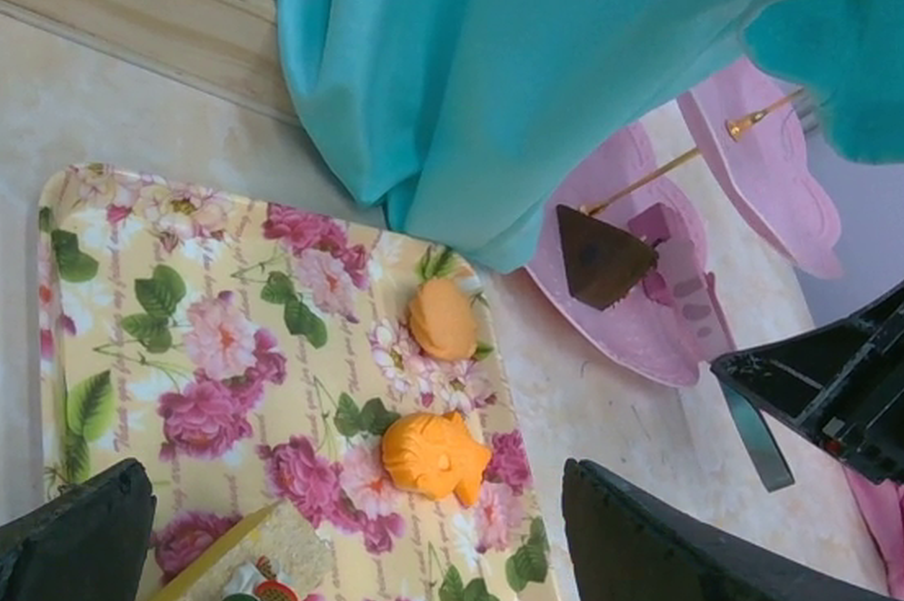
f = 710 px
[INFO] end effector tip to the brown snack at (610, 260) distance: 32.7cm
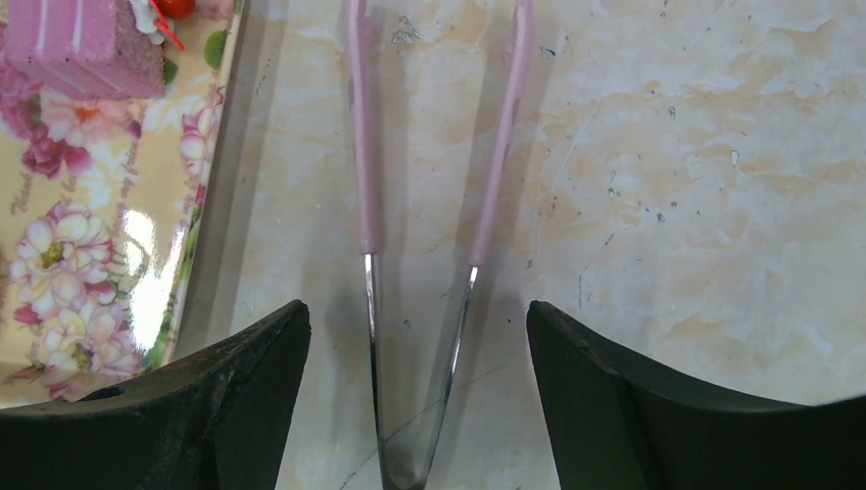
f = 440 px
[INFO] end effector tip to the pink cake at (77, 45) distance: 13.6cm
